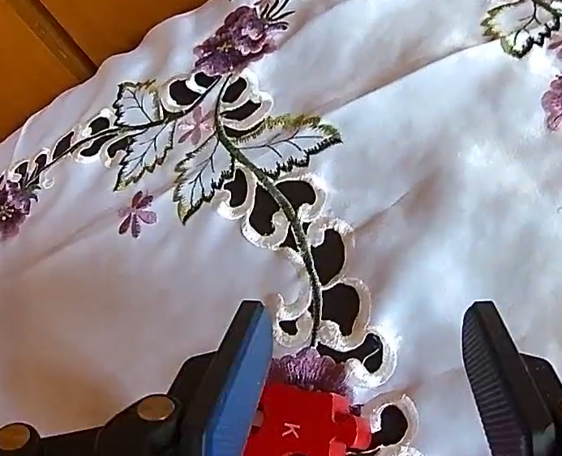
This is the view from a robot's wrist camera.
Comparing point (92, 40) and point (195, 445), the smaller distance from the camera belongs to point (195, 445).
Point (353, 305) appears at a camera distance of 0.194 metres.
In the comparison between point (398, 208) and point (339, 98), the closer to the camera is point (398, 208).
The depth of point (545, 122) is 0.191 metres.
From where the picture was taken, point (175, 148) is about 0.281 metres away.
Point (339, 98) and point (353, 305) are 0.110 metres apart.
